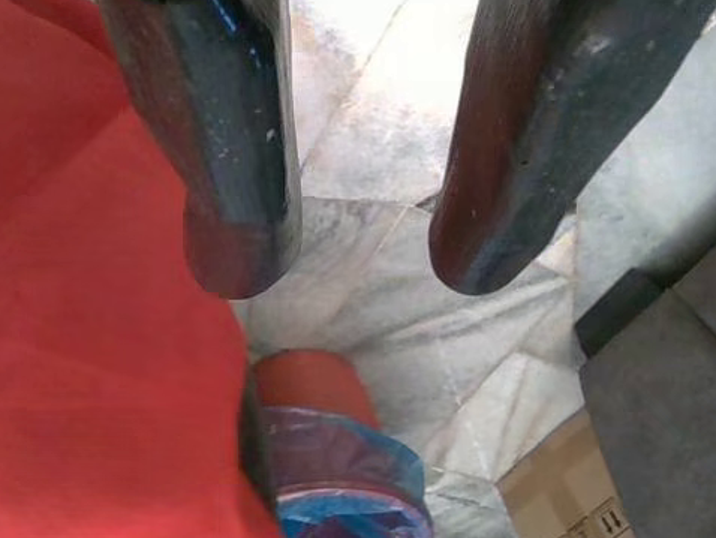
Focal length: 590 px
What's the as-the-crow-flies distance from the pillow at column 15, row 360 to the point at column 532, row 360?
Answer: The distance from the pillow at column 15, row 360 to the point at column 532, row 360 is 81.2cm.
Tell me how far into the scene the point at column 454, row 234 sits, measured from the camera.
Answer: The point at column 454, row 234 lies at roughly 9.2cm from the camera.
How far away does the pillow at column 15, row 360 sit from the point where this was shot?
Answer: Measured from the camera, the pillow at column 15, row 360 is 24.4cm away.
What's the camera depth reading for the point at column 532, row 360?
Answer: The point at column 532, row 360 has a depth from the camera of 93.4cm.
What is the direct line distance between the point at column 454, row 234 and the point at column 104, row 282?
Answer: A straight line from the point at column 454, row 234 to the point at column 104, row 282 would be 25.5cm long.
